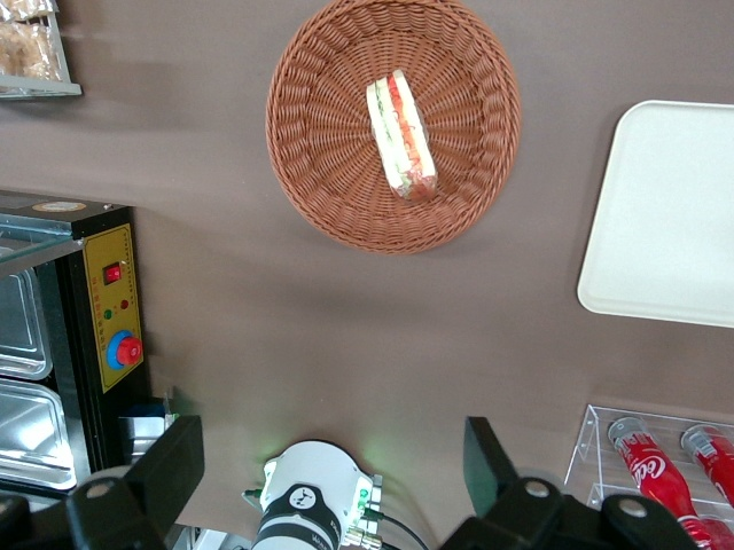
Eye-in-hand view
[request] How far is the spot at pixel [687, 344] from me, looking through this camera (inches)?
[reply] Around 23.6 in
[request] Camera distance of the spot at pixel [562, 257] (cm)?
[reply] Around 58.4 cm
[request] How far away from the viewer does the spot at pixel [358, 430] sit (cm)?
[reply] Around 72.6 cm
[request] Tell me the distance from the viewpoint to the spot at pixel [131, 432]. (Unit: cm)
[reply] Around 68.7 cm
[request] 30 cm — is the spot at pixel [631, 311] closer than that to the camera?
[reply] Nope
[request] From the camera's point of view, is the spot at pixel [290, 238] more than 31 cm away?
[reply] Yep
